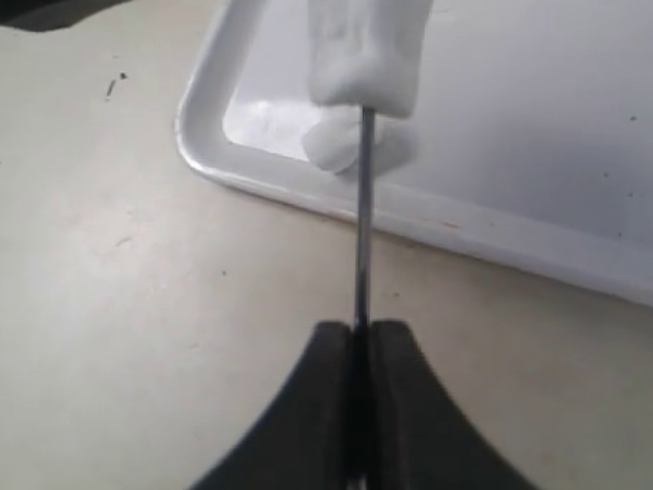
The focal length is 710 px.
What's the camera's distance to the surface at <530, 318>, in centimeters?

Estimated at 23.7 centimeters.

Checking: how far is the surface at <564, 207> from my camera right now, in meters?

Approximately 0.239 meters.

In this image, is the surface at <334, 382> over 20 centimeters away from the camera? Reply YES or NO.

NO

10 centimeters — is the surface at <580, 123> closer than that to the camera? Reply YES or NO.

NO

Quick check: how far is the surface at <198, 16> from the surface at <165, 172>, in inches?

Roughly 3.1 inches.

